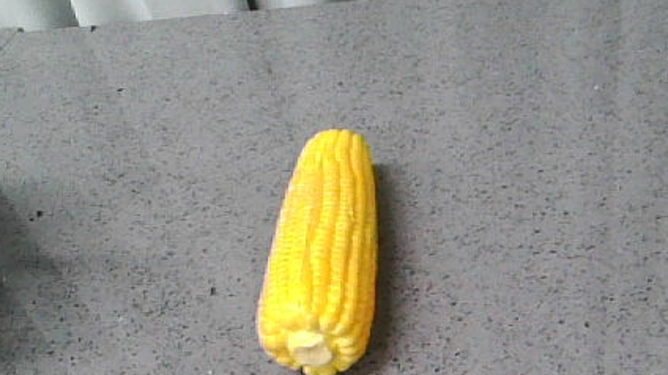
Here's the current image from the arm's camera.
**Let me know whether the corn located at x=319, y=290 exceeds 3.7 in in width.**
No

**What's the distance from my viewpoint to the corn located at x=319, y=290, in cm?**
I'd estimate 33.4 cm.

